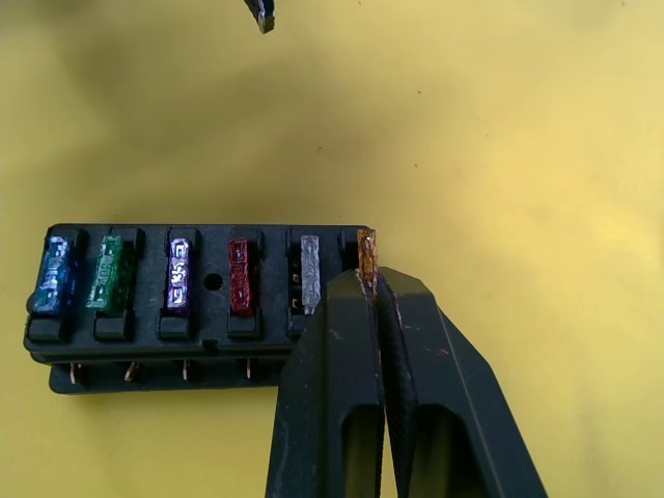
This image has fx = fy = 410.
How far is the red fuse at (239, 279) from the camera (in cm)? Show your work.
Physical size ~ 2.1 cm
Edges: (236, 239), (242, 315)
Size in the image = sqrt((242 - 236)**2 + (315 - 239)**2) = 76 px
Distance = focal length * physical size / size in the image = 410 * 2.1 / 76 = 11.3 cm
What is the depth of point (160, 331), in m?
0.102
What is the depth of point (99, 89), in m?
0.156
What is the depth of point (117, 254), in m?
0.105
